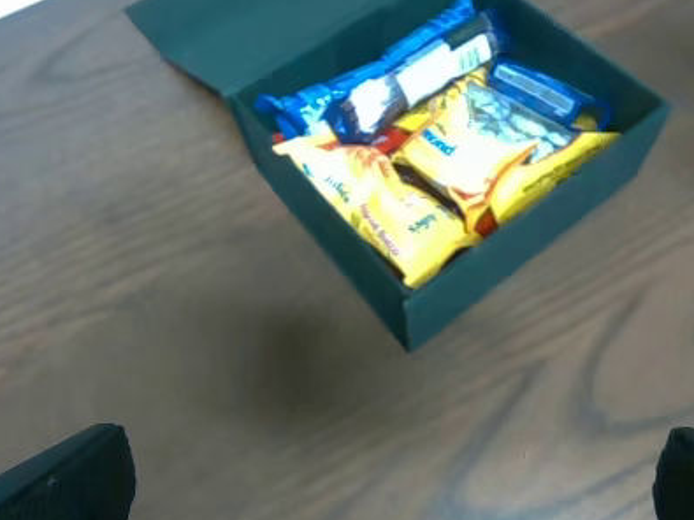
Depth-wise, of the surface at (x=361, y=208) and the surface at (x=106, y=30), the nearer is the surface at (x=361, y=208).
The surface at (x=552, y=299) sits 0.35 metres from the camera.
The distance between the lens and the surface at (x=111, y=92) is 0.49 metres.
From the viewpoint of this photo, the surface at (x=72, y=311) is 0.39 metres away.
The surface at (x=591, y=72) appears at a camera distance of 0.35 metres.
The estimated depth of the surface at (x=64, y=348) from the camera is 0.38 metres.
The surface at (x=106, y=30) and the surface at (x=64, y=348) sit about 0.30 metres from each other.
